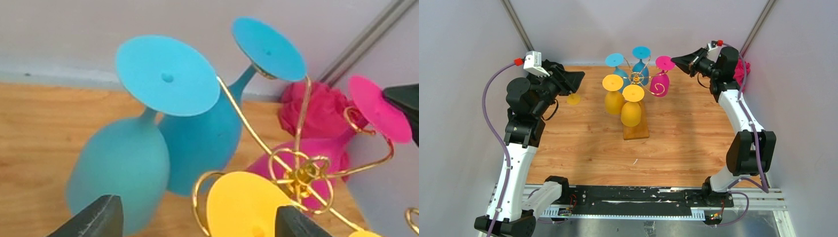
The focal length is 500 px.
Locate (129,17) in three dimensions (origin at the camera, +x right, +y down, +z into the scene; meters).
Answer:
(-0.118, -0.147, 0.735)

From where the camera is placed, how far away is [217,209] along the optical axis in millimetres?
258

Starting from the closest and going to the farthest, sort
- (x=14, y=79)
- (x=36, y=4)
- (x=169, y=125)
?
(x=169, y=125) → (x=36, y=4) → (x=14, y=79)

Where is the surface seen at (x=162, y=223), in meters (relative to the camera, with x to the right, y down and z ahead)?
(-0.066, 0.145, 0.674)

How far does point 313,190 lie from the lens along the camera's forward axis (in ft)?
1.188

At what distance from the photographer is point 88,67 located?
30.61 inches

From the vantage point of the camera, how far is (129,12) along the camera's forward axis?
2.387 feet

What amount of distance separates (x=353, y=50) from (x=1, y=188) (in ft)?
2.430

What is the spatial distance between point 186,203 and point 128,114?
17.1 cm

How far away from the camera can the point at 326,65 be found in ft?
3.485

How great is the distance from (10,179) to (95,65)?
0.829 ft

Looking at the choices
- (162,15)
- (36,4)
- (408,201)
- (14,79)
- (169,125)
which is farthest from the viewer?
(408,201)

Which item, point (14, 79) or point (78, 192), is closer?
point (78, 192)

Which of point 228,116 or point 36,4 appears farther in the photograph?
point 36,4

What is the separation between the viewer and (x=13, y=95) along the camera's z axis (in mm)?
681

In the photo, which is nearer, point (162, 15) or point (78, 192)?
point (78, 192)

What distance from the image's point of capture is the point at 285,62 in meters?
0.414

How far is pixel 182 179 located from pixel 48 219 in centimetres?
22.4

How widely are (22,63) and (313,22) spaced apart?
0.514 m

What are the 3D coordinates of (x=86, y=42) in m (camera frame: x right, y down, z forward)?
(-0.184, -0.112, 0.738)

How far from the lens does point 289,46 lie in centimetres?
43.7

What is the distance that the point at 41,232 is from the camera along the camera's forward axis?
57.1 centimetres

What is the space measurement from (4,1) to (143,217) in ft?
1.239
